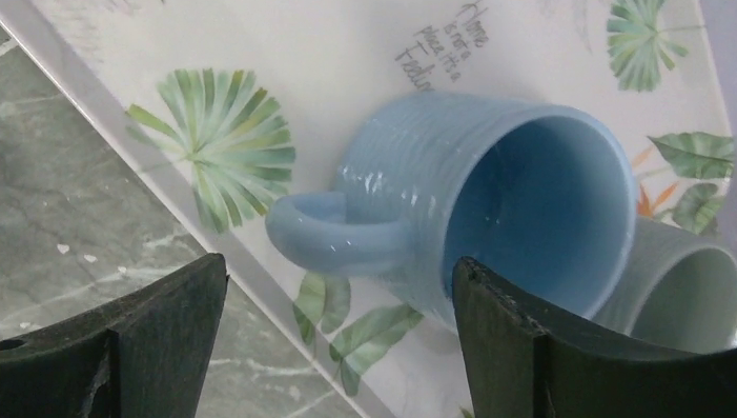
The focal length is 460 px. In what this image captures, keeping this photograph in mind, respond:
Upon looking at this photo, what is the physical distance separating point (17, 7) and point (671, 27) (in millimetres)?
345

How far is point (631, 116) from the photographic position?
294 mm

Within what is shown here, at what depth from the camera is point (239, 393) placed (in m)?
0.228

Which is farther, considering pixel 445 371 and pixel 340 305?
pixel 445 371

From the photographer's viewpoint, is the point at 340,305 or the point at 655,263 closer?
the point at 655,263

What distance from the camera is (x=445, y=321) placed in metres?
0.164

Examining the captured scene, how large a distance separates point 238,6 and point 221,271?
0.111m

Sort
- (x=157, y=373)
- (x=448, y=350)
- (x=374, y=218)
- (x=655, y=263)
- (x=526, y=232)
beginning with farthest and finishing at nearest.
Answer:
(x=448, y=350) > (x=526, y=232) > (x=655, y=263) > (x=374, y=218) > (x=157, y=373)

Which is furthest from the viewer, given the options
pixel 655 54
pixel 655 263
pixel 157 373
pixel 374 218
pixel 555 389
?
pixel 655 54

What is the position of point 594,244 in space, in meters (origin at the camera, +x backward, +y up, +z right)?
(-0.191, -0.015, 0.094)

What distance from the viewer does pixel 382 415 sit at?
259mm

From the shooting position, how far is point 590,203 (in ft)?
0.633

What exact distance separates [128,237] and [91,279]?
23 millimetres

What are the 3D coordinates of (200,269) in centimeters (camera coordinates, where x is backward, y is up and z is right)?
(-12.8, -1.7, -4.8)

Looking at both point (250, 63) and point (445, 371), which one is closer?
point (250, 63)

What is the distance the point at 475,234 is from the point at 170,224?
155mm

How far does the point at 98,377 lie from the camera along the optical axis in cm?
7.6

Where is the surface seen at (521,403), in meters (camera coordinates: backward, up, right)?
(-0.089, -0.038, 0.030)

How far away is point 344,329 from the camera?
239mm

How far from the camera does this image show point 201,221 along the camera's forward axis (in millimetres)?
194

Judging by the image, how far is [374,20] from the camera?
0.211 metres

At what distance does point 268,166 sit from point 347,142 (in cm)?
3.9

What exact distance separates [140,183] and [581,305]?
0.190 m
